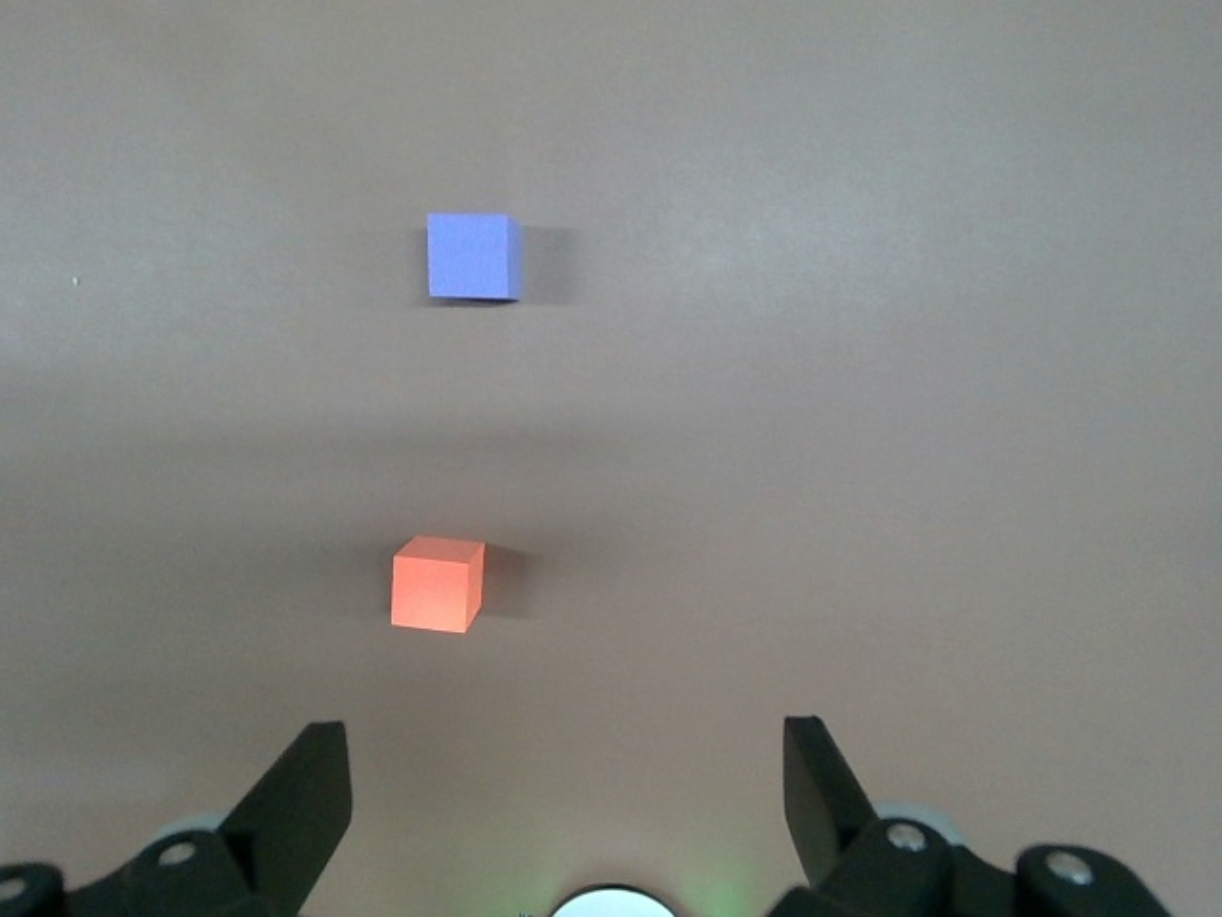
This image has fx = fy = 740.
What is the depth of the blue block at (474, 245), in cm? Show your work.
True span ≈ 6.1 cm
Endpoints: (474, 214), (474, 298)
Span in pixels = 298 - 214 = 84 px
Distance from the camera = focal length · true span / span in pixels = 740 · 6.1 / 84 = 53.7 cm
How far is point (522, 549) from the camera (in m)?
0.650
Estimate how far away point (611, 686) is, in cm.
67.2
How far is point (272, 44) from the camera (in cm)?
57.8
